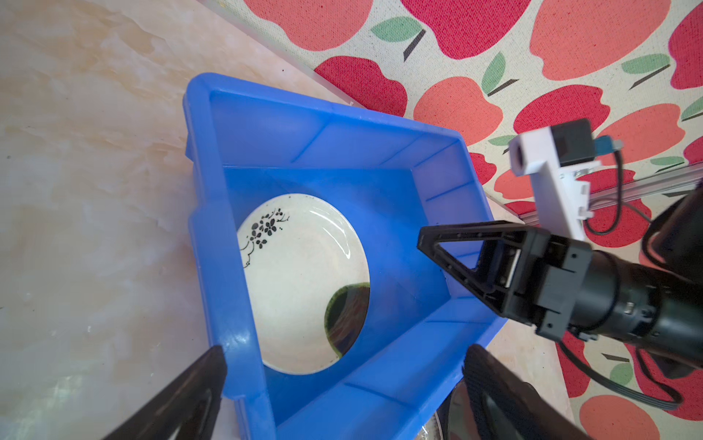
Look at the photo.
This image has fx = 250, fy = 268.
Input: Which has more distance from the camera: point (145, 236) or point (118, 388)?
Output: point (145, 236)
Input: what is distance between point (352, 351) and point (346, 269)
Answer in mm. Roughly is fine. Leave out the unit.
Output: 79
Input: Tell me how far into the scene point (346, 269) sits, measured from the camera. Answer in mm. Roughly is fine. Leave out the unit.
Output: 274
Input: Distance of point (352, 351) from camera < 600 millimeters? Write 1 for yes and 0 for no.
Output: 1
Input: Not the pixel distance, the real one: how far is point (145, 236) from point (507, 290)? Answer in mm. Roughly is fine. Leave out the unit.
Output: 272
